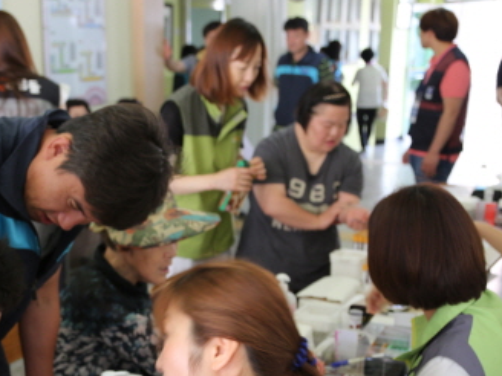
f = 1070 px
(1) Distance of the woman in green vest at pixel (215, 135) from the lens?
(a) 3.70 m (b) 2.07 m
Solution: (a) 3.70 m
(2) Distance of the person with short hair at pixel (32, 220) from the lens?
(a) 2.36 m (b) 1.21 m (c) 4.58 m
Solution: (a) 2.36 m
(3) Does the woman in green vest at pixel (215, 135) measure less than 0.2 m from side to side?
(a) No (b) Yes
Solution: (a) No
